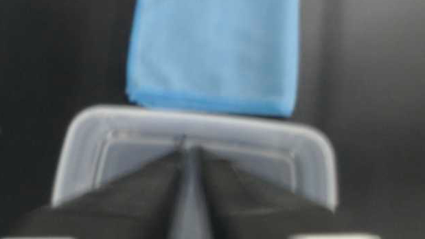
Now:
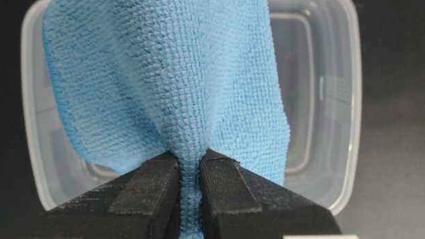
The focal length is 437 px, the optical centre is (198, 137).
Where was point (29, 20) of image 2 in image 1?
[76, 124]
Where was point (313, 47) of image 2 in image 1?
[295, 182]
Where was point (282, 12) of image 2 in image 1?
[272, 151]
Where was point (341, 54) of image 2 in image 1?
[318, 188]
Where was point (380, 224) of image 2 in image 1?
out of view
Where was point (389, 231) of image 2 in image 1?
out of view
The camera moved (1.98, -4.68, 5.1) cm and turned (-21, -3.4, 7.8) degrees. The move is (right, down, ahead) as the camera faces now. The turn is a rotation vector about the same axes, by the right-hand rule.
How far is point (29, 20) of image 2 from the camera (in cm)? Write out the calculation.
Match in image 1: (76, 124)
Lens distortion: small
Without the rotation = (76, 124) rotated by (21, 3.4, -7.8) degrees = (84, -27)
Disparity in x = 84 − 29 = 55 px
Pixels from centre = 84 − 198 = -114 px
Depth = (focal length × move right − pixels from centre × move ahead) ÷ disparity = (437 × 1.98 − (-114) × 5.1) ÷ 55 = (865.26 − (-581.4)) ÷ 55 = 1446.66 ÷ 55 = 26.3 cm
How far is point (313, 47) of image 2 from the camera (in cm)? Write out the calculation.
Match in image 1: (295, 182)
Lens distortion: small
Without the rotation = (295, 182) rotated by (21, 3.4, -7.8) degrees = (321, 2)
Disparity in y = 2 − 47 = -45 px
Pixels from centre = 2 − 137 = -135 px
Depth = (focal length × move down − pixels from centre × move ahead) ÷ disparity = (437 × (-4.68) − (-135) × 5.1) ÷ (-45) = (-2045.16 − (-688.5)) ÷ (-45) = -1356.66 ÷ (-45) = 30.1 cm
